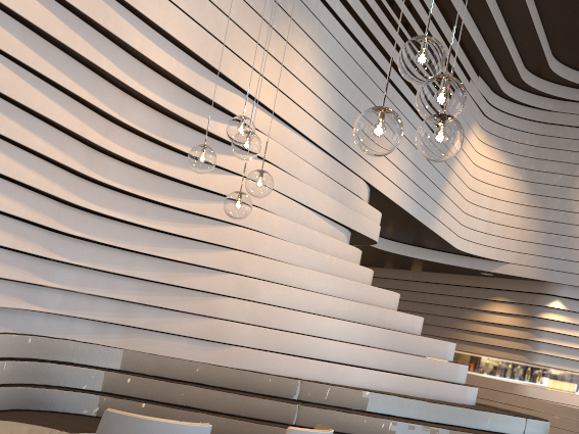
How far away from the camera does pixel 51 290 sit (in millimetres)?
6066

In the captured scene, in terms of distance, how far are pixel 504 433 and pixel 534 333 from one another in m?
7.01

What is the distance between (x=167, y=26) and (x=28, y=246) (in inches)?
61.3

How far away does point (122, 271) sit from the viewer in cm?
636

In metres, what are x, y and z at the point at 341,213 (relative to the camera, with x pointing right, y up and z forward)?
(0.48, 0.02, 8.60)

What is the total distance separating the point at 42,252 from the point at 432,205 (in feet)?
23.5

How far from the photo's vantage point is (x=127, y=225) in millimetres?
6273

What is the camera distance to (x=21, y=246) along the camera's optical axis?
17.3 feet

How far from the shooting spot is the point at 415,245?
558 inches

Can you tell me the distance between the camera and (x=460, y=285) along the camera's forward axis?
1569 cm

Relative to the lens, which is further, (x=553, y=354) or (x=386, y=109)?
(x=553, y=354)

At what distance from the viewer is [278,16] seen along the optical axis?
22.7 feet

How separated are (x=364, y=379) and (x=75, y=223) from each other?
290 cm

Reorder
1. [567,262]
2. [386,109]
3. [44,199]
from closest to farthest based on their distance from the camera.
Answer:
1. [386,109]
2. [44,199]
3. [567,262]

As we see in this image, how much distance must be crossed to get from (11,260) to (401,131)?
3001mm

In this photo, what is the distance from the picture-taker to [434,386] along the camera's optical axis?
25.8 ft

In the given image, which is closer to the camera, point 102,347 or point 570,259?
point 102,347

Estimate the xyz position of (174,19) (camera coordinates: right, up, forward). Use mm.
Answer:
(-699, 1171, 5565)

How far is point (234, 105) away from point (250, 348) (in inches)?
75.8

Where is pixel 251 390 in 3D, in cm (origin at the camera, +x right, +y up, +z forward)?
(-28, -134, 687)

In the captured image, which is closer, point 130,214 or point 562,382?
point 130,214

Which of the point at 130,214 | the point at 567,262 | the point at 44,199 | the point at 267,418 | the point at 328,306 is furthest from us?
the point at 567,262

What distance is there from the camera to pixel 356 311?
778 centimetres
